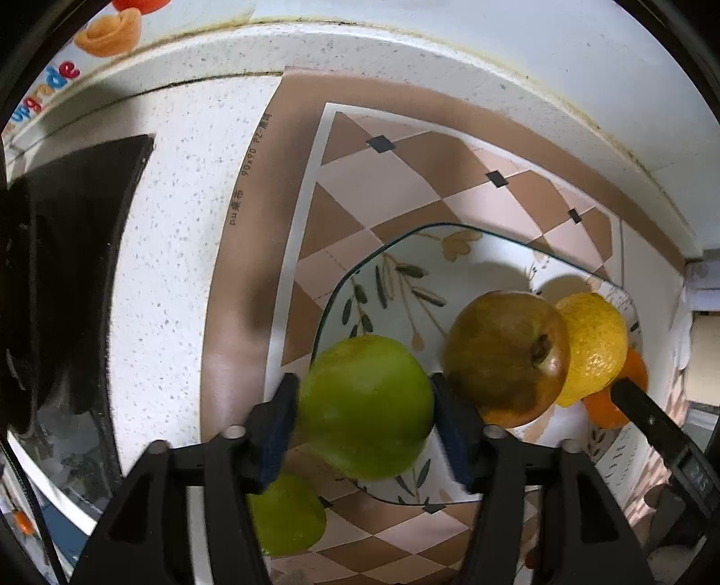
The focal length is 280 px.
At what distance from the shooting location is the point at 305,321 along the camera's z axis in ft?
0.49

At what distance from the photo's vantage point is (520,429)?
0.16 m

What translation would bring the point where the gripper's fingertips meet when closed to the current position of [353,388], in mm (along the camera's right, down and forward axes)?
(-2, -9, -45)

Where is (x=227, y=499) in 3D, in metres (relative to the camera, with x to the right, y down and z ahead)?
(-0.033, 0.047, 0.049)

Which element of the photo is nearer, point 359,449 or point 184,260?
point 359,449

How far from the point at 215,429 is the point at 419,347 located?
0.446ft

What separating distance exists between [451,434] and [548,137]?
23.7 centimetres

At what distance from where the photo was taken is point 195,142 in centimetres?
14.3

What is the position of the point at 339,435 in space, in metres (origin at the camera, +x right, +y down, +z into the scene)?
(-0.007, 0.043, 0.084)

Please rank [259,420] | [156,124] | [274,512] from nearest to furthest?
[259,420], [274,512], [156,124]

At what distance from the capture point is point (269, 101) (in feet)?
0.48

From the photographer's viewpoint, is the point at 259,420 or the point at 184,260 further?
the point at 184,260

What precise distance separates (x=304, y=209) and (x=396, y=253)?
2.42 inches

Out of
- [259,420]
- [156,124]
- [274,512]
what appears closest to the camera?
[259,420]

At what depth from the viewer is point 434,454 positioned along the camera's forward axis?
148mm

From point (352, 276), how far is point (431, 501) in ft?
0.45

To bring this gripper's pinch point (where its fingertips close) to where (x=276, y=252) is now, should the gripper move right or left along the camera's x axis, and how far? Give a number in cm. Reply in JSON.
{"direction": "left", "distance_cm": 4.7}

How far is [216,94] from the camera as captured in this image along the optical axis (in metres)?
0.14

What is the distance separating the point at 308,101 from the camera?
0.488 ft

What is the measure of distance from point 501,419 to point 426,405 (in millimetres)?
39

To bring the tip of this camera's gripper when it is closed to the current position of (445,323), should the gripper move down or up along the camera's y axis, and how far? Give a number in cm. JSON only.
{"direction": "up", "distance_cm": 2.5}

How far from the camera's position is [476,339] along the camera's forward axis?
0.346 ft

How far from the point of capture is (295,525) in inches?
4.22

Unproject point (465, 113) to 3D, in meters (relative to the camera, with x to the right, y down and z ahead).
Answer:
(0.077, -0.142, 0.158)

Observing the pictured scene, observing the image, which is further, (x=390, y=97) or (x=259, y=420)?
(x=390, y=97)

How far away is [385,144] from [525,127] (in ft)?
0.41

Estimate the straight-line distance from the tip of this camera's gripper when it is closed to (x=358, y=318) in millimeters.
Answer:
29
